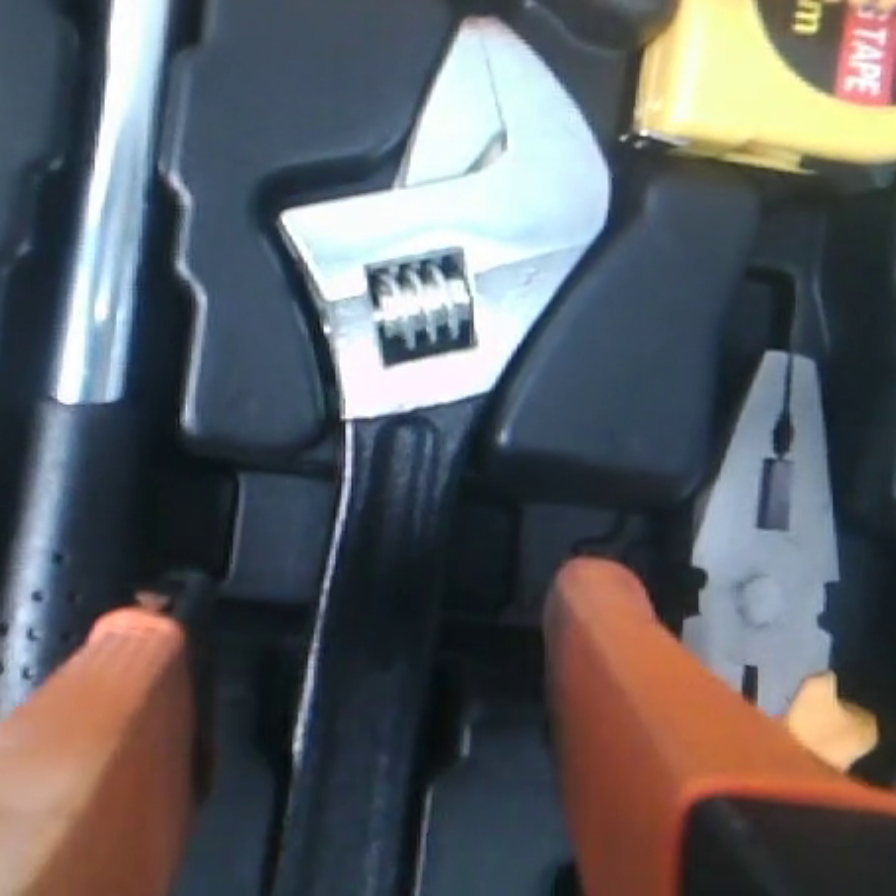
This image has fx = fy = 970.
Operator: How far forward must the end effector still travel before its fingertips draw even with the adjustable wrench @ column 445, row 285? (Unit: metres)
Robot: 0.011 m.
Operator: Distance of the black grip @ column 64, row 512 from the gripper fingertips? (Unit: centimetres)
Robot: 4.1 cm.
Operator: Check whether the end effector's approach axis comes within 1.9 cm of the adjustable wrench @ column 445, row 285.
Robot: No.
